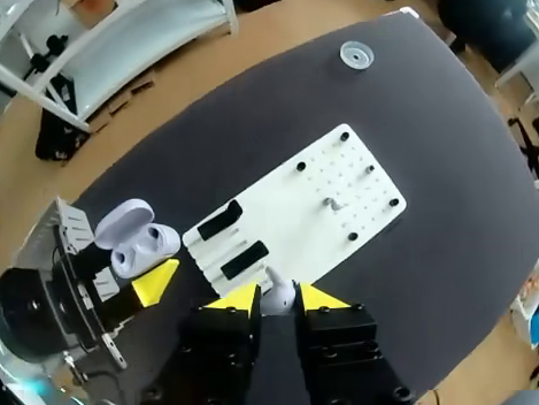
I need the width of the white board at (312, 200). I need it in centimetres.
15.7 cm.
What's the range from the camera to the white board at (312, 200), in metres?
0.332 m.
